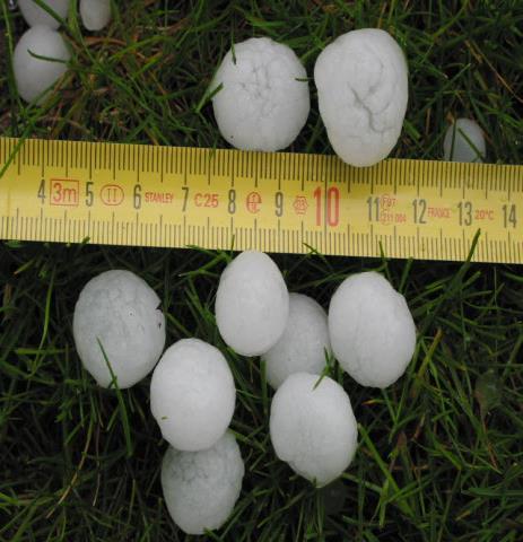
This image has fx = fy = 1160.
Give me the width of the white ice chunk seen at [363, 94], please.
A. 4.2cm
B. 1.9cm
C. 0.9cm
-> B
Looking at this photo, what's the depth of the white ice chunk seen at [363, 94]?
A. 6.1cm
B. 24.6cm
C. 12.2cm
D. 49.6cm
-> B
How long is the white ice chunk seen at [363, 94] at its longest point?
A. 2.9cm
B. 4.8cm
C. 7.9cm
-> A
